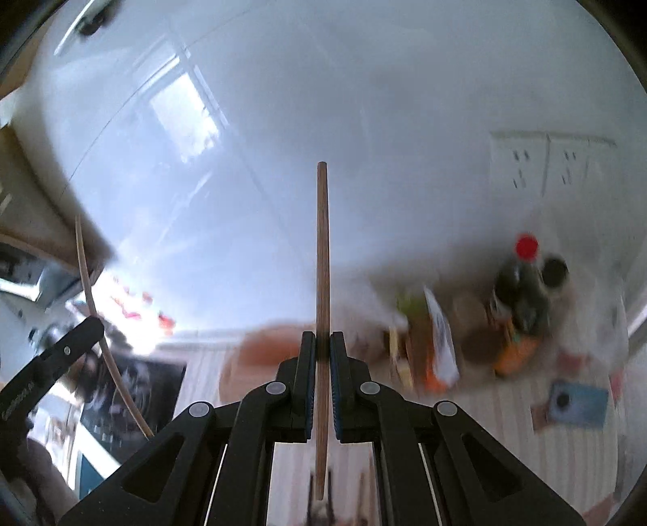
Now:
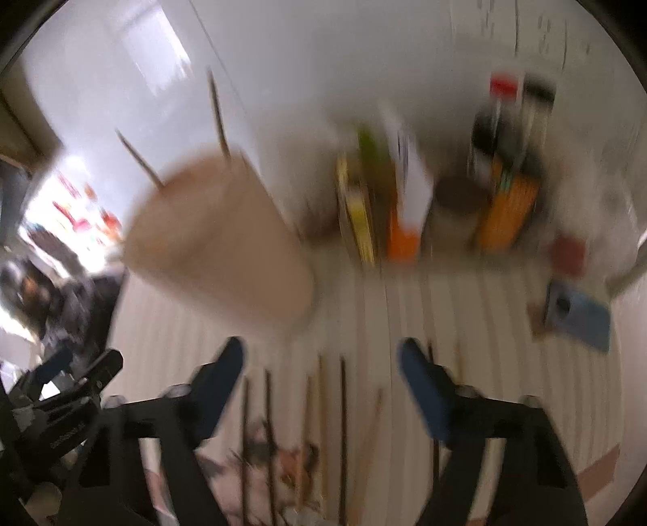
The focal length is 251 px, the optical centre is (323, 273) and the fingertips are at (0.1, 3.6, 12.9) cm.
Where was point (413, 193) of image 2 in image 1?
[445, 362]
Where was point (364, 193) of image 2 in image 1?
[409, 358]
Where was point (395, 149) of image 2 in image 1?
[435, 325]
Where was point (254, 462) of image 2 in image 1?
out of view
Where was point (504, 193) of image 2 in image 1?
[514, 345]
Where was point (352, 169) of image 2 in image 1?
[400, 340]
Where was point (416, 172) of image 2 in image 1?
[449, 348]
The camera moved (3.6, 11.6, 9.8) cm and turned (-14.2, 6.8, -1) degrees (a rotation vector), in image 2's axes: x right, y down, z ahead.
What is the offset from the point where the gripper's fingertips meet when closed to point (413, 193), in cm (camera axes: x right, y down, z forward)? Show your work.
Match in image 1: (445, 362)
Lens distortion: too large to triangulate
Depth by eye: about 21.6 cm
Right of the camera: about 8.5 cm
Down from the camera: about -7.6 cm
From the fingertips = (right, down, depth) - fingertips = (8.5, -7.6, 21.6) - (0.1, 3.6, 12.9) = (8.4, -11.2, 8.7) cm
Between the fingers? no
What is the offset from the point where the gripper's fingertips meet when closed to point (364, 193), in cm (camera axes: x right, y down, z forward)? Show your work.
Match in image 1: (409, 358)
Lens distortion: too large to triangulate
Depth by eye: about 25.3 cm
Right of the camera: about 4.3 cm
Down from the camera: about -8.5 cm
From the fingertips = (right, down, depth) - fingertips = (4.3, -8.5, 25.3) - (0.1, 3.6, 12.9) = (4.2, -12.1, 12.4) cm
Between the fingers? no
